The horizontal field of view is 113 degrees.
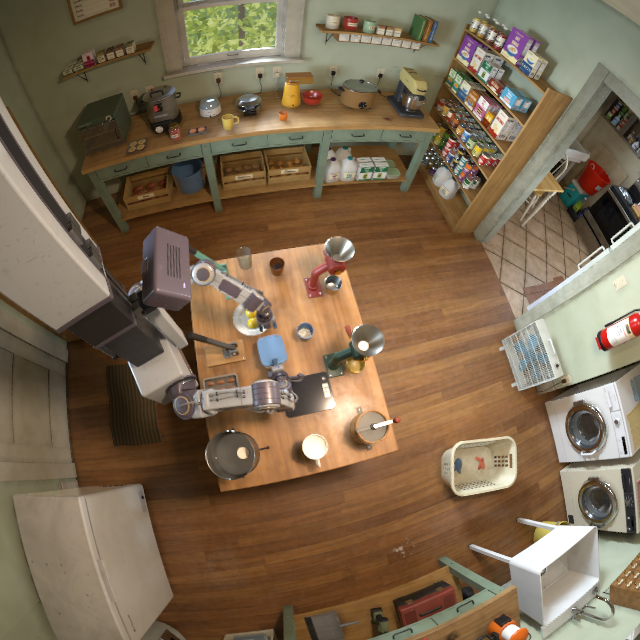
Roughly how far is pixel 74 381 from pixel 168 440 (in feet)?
3.157

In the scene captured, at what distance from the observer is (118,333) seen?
2.227 ft

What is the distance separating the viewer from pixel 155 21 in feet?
4.471

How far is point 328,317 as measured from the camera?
153.9 cm

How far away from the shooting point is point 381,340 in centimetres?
118.6

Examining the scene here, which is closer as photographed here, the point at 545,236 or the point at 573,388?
the point at 573,388

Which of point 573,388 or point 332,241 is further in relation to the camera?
point 573,388

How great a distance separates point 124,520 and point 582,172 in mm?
5994

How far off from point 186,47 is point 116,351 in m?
2.375

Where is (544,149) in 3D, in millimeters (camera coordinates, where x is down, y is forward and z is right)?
(-1309, 1826, 1724)

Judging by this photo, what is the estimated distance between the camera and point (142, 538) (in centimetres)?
151.1

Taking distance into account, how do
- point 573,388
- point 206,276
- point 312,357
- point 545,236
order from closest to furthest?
point 206,276 → point 312,357 → point 573,388 → point 545,236

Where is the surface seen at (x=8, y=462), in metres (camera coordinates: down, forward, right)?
(0.818, 1.108, -1.787)

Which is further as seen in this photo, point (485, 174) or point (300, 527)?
point (485, 174)

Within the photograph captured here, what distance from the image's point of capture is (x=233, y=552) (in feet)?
5.771

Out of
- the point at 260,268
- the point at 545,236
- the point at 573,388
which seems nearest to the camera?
the point at 260,268

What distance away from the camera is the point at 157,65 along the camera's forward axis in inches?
67.31

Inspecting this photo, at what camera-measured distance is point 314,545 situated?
72.53 inches

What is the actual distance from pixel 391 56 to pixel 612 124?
333.6cm

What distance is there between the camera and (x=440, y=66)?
222.1 cm

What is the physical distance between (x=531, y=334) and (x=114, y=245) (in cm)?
369.6

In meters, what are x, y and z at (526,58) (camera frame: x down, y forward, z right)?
(-1.816, 1.394, 1.434)

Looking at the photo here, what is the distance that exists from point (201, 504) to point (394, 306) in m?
2.092
